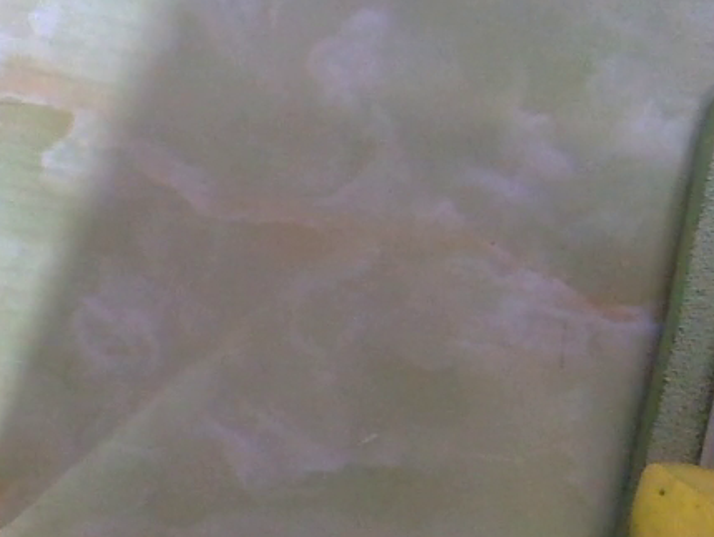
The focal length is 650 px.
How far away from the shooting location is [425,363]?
0.326 ft

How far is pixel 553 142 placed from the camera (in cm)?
10.0

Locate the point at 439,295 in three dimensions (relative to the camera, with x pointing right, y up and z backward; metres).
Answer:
(0.012, -0.004, -0.099)

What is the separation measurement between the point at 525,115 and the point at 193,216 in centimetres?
5.2

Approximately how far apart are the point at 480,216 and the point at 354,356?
0.092ft

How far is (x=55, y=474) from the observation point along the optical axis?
92 millimetres

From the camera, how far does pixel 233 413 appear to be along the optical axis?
0.313ft

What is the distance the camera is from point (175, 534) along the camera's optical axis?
0.313 ft

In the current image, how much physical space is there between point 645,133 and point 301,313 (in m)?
0.059

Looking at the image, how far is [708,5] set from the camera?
4.04 inches

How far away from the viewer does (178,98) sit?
92 mm

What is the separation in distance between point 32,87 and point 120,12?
17 millimetres

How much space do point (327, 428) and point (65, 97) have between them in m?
0.061

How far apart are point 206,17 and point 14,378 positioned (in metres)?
0.059

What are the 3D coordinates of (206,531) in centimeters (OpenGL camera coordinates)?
(-2.2, -3.9, -9.6)

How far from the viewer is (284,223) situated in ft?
0.312

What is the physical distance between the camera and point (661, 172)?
10.3cm

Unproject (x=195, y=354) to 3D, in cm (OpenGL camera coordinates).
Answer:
(-2.4, -1.3, -9.4)
